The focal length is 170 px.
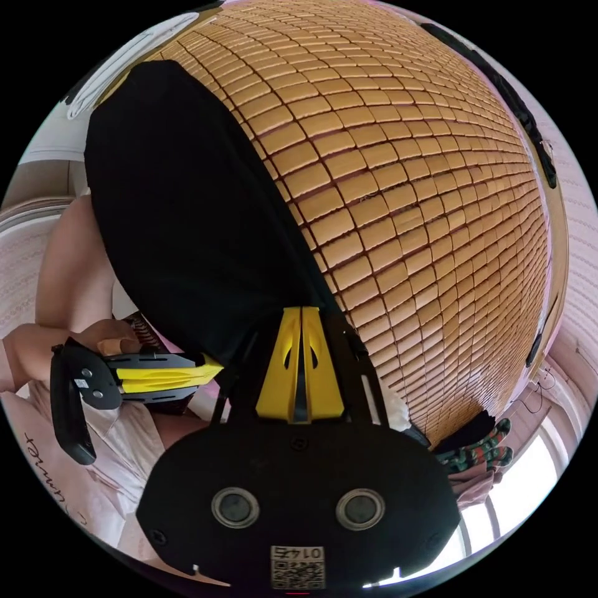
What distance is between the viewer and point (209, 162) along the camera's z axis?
0.081 meters

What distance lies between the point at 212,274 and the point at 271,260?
0.145 ft

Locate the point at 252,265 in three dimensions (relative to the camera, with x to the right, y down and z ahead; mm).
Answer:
(-32, -26, 113)

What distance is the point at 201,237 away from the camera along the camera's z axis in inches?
4.02

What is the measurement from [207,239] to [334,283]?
0.093 meters

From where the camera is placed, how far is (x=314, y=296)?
0.122 metres

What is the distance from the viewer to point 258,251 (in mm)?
109

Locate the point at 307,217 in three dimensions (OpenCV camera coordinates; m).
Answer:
(0.005, -0.056, 0.104)

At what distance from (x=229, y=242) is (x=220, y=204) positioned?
2.6cm

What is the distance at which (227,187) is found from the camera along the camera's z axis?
9.1 centimetres

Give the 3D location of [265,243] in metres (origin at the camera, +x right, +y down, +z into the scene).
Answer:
(-0.022, -0.039, 0.107)

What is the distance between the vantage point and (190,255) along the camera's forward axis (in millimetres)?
107

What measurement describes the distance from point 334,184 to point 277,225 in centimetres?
4.7

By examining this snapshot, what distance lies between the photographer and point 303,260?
0.371 feet

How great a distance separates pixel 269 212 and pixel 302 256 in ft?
0.116

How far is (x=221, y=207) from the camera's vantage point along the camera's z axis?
96mm

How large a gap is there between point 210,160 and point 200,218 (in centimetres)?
4.0

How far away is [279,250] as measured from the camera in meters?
0.109
